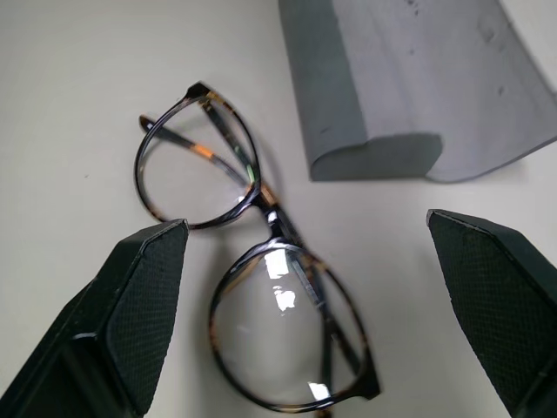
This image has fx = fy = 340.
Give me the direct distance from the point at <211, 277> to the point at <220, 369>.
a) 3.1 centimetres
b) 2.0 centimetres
a
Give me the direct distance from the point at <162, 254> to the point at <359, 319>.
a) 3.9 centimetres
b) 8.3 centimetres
b
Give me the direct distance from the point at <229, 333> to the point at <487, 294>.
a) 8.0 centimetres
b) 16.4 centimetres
a
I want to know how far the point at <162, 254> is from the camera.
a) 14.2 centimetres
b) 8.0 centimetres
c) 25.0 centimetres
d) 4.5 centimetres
b
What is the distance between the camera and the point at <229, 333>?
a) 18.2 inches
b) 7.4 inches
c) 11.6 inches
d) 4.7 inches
d
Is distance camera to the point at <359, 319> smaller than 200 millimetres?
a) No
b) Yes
b
